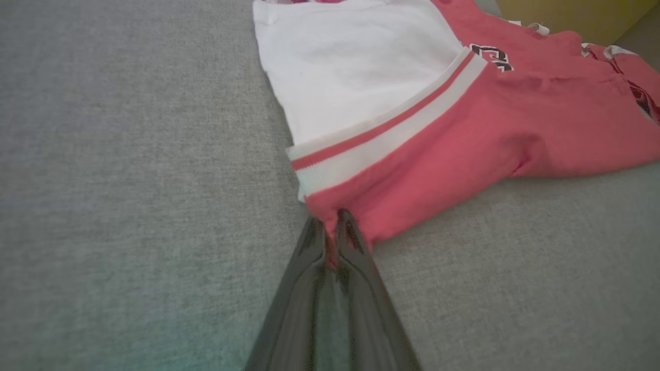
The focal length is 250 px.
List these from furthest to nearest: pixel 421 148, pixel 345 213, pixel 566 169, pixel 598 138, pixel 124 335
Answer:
pixel 598 138, pixel 566 169, pixel 421 148, pixel 345 213, pixel 124 335

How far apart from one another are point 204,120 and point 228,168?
25 millimetres

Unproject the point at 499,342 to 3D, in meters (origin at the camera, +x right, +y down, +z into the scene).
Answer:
(0.069, 0.059, 0.099)

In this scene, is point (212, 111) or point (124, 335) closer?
point (124, 335)

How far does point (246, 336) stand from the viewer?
0.075 meters

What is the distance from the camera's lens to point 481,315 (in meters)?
0.101

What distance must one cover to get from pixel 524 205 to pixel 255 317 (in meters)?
0.146

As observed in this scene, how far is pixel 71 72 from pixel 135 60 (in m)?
0.024

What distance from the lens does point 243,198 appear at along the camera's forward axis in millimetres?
92

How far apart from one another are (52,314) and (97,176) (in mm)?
43

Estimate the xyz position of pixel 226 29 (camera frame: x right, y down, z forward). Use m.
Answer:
(-0.056, -0.091, 0.133)

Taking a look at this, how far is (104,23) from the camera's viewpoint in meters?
0.113

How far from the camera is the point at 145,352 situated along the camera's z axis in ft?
0.218

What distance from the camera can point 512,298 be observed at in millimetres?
109

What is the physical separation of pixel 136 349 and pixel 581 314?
18.7 centimetres

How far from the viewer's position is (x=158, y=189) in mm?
85

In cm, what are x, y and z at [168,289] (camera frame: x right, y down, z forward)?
(-4.8, 2.8, 7.4)

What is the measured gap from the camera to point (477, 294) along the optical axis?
0.342 feet

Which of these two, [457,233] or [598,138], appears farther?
[598,138]

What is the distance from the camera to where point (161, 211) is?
8.3 centimetres

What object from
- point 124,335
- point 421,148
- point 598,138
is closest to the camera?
point 124,335

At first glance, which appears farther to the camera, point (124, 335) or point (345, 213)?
point (345, 213)

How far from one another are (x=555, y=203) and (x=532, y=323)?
79 millimetres
